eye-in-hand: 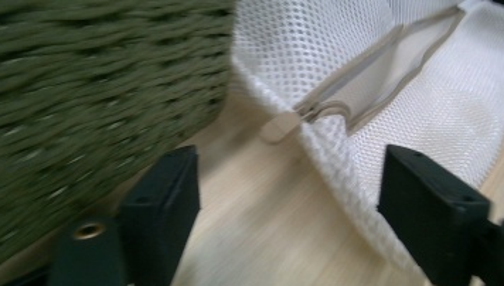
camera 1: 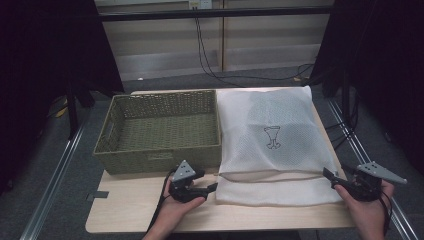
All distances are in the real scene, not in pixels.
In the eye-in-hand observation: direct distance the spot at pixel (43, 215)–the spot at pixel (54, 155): 28 millimeters
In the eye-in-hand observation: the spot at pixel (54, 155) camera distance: 105 millimeters
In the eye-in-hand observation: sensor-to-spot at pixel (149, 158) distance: 146 millimeters
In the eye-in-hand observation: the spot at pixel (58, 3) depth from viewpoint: 82 millimeters
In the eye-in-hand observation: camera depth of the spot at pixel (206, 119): 167 millimeters
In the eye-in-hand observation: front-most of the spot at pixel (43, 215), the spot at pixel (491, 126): the spot at pixel (43, 215)
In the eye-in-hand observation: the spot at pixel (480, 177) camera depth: 187 millimeters
